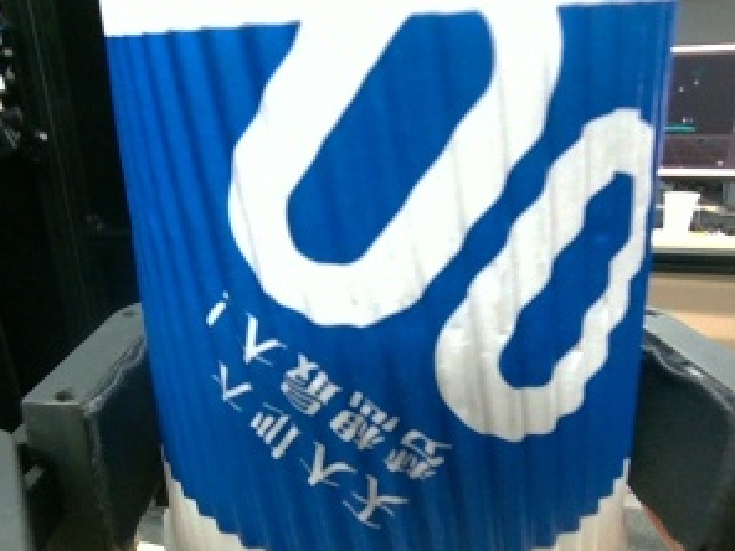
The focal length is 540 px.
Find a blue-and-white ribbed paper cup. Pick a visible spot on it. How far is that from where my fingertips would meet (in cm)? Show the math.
Where the fingertips would meet: pixel (381, 328), depth: about 11.2 cm
Blue-and-white ribbed paper cup: pixel (378, 309), depth: about 5.1 cm
Ahead = object depth - fingertip depth = 5.1 - 11.2 = -6.1 cm
Right of the fingertips: about -0.5 cm
Down from the fingertips: about -0.5 cm
Distance = sqrt(ahead^2 + right^2 + down^2) = sqrt((-6.1)^2 + (-0.5)^2 + (-0.5)^2) = 6.1 cm
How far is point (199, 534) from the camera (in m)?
0.07
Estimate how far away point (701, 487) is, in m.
0.07
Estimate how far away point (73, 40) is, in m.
1.13
